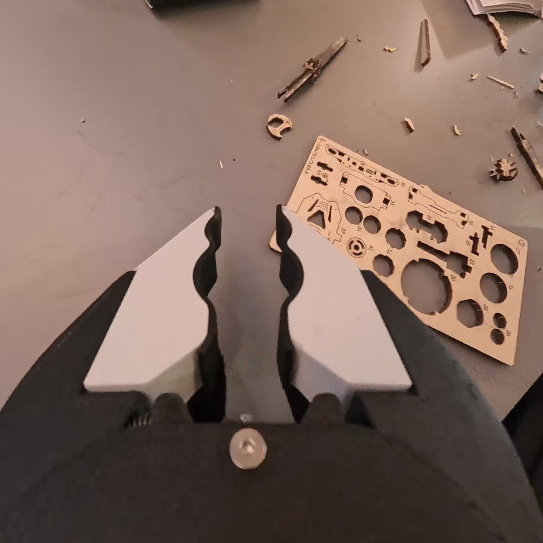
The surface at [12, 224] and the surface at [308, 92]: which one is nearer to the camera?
The surface at [12, 224].
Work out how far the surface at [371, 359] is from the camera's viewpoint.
Approx. 7.2 centimetres.
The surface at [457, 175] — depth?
Approx. 22.9 centimetres.
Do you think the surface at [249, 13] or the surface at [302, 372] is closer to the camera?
The surface at [302, 372].
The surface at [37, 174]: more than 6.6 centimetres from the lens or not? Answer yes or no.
Yes.
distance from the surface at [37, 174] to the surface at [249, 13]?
Approx. 19.2 centimetres.
